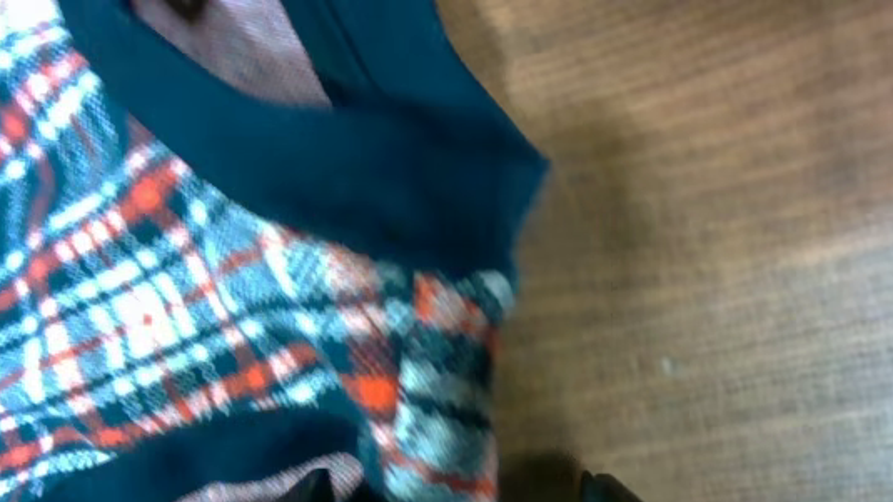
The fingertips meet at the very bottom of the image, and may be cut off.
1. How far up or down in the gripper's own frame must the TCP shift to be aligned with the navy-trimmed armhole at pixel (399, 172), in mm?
Go 54mm up.
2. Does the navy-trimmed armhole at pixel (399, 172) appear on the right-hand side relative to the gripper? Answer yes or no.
No.
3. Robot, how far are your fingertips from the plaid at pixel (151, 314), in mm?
Roughly 73mm.
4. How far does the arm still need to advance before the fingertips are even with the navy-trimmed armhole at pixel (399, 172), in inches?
Looks like 0.4in.
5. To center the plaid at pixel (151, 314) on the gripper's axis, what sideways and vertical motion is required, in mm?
You'd move 64mm left and 23mm up.
